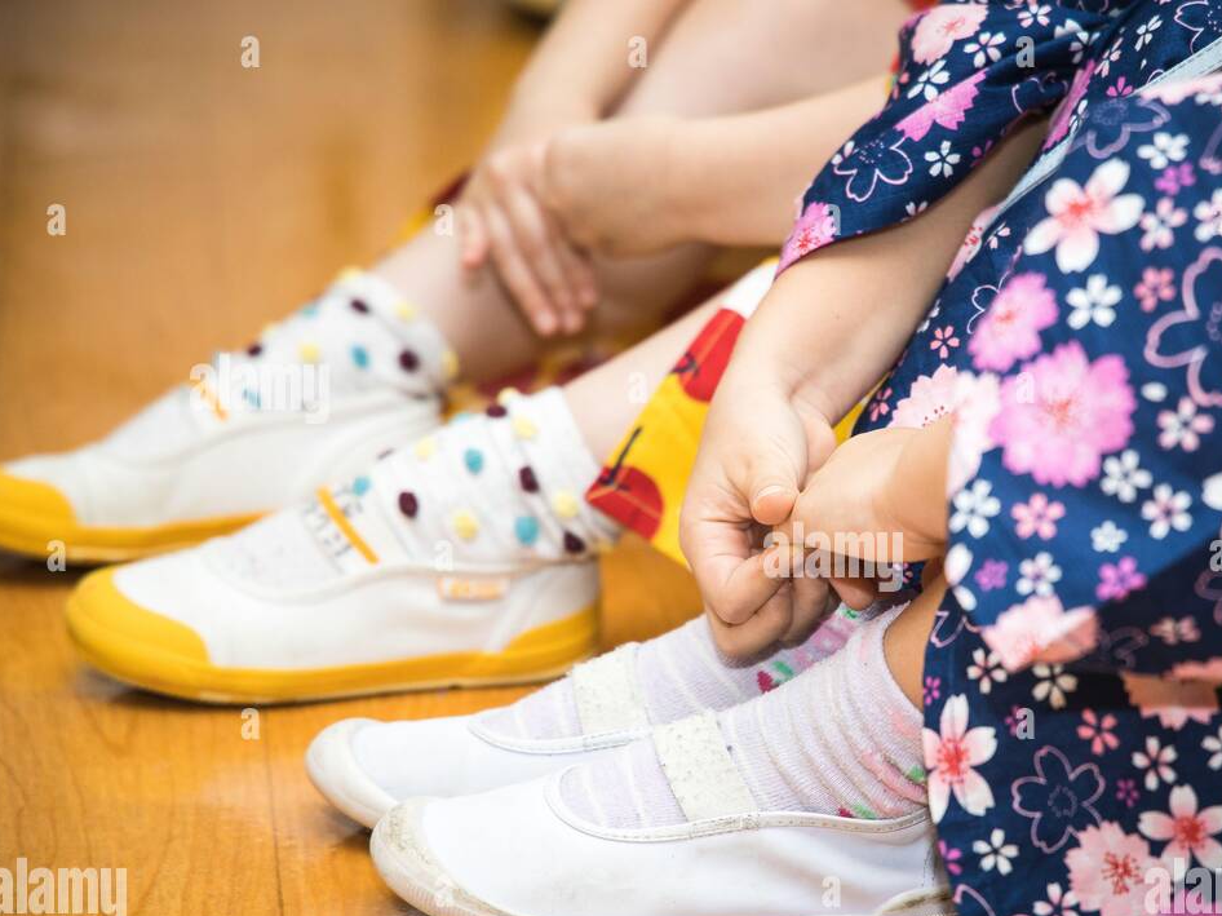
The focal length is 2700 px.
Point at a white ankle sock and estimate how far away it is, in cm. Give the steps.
Pixel: (676, 680)
Endpoints: (485, 722), (864, 619)
Apparent span = √((864 − 485)² + (722 − 619)²) = 393 px
Real span ≈ 12.4 cm
Depth = focal length × real span / apparent span = 2700 × 12.4 / 393 = 85.2 cm
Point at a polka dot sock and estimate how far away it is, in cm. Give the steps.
Pixel: (442, 508)
Endpoints: (217, 565), (597, 464)
Apparent span = √((597 − 217)² + (565 − 464)²) = 393 px
Real span ≈ 13.5 cm
Depth = focal length × real span / apparent span = 2700 × 13.5 / 393 = 92.7 cm
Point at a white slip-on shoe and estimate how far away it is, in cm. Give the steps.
Pixel: (664, 870)
Endpoints: (372, 849), (946, 884)
Apparent span = √((946 − 372)² + (884 − 849)²) = 575 px
Real span ≈ 16.8 cm
Depth = focal length × real span / apparent span = 2700 × 16.8 / 575 = 78.9 cm
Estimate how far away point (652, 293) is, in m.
1.046
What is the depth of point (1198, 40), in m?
0.772
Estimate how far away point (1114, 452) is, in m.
0.675
